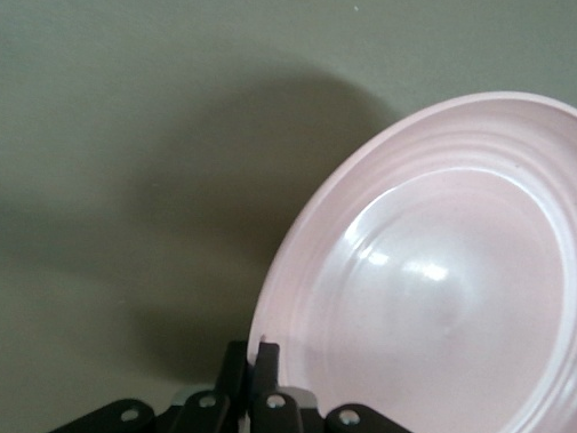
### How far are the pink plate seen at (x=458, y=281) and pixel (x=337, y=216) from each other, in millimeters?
69

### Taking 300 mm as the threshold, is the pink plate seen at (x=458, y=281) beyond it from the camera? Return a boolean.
False

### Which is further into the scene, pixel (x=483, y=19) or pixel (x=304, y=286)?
pixel (x=483, y=19)

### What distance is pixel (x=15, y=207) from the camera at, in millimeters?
211

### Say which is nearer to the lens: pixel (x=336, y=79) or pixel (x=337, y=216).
pixel (x=337, y=216)

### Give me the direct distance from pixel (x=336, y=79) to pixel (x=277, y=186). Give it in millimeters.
66

